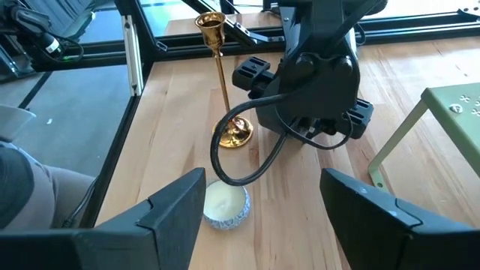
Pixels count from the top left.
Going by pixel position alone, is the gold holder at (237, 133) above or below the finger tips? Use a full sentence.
In the camera image, the gold holder at (237, 133) is above the finger tips.
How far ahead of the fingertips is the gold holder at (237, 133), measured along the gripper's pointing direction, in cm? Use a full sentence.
The remaining forward travel before the fingers are even with the gold holder at (237, 133) is 26.8 centimetres.
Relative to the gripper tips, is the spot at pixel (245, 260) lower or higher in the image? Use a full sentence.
The spot at pixel (245, 260) is lower in the image.
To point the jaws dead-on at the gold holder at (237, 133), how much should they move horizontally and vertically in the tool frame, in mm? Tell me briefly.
Move 24 millimetres to the left and 78 millimetres down.
